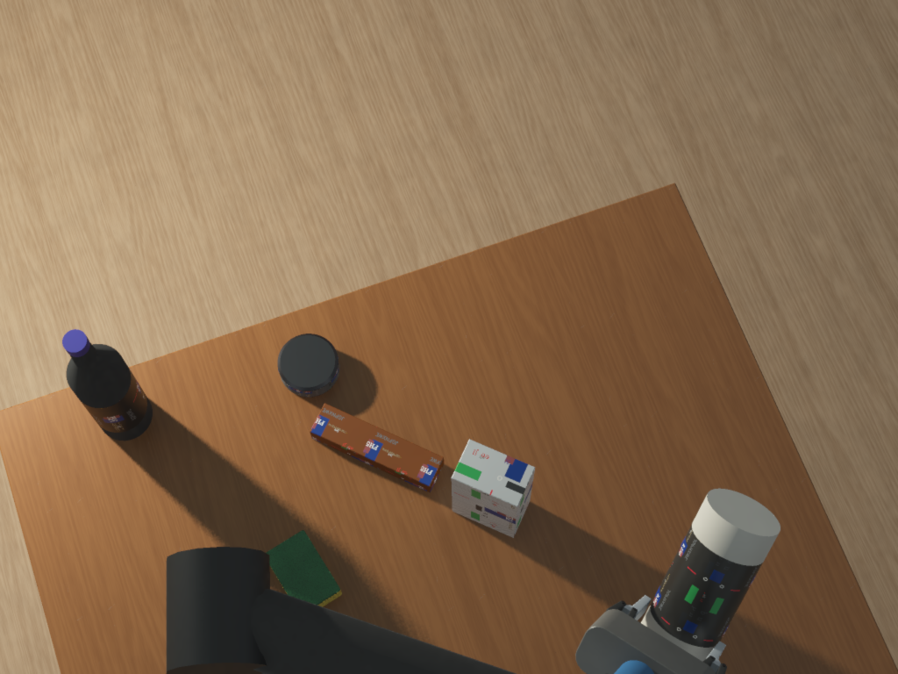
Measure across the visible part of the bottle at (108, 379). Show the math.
Physical size ≈ 7.3 cm
Endpoints: (81, 400), (127, 366)
Apparent size = √((127 − 81)² + (400 − 366)²) = 57 px
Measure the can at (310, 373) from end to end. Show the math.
Physical size ≈ 9.0 cm
Endpoints: (298, 335), (318, 395)
Apparent size = √((318 − 298)² + (395 − 335)²) = 63 px
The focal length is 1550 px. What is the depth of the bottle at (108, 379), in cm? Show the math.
Depth = focal length × physical size ÷ apparent size = 1550 × 7.3 ÷ 57 = 198.5 cm
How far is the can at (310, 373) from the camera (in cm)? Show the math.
Depth = focal length × physical size ÷ apparent size = 1550 × 9.0 ÷ 63 = 221.4 cm
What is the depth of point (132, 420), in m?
2.091
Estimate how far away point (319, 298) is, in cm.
323.4
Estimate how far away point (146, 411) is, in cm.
211.9
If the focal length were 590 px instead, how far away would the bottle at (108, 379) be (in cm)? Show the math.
Depth = focal length × physical size ÷ apparent size = 590 × 7.3 ÷ 57 = 75.6 cm
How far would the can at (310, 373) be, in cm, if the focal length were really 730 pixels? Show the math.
Depth = focal length × physical size ÷ apparent size = 730 × 9.0 ÷ 63 = 104.3 cm
